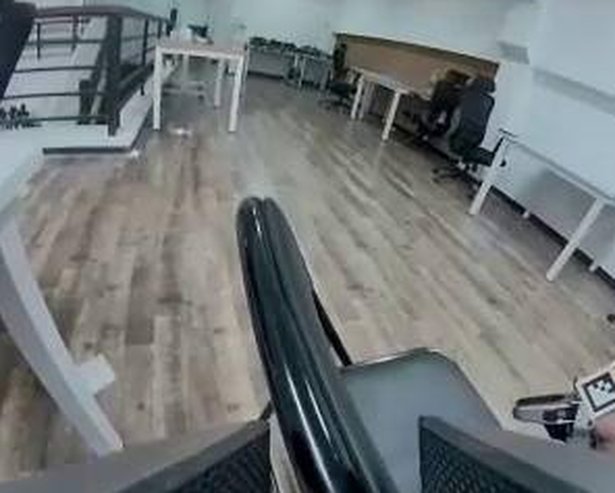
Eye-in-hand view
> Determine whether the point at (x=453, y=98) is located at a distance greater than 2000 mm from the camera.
Yes
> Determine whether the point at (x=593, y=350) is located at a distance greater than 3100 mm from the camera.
No
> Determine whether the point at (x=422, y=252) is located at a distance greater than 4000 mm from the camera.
No
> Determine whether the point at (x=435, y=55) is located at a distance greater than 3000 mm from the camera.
Yes
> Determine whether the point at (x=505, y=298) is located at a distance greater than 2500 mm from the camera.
No
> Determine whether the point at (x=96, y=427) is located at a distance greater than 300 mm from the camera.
Yes
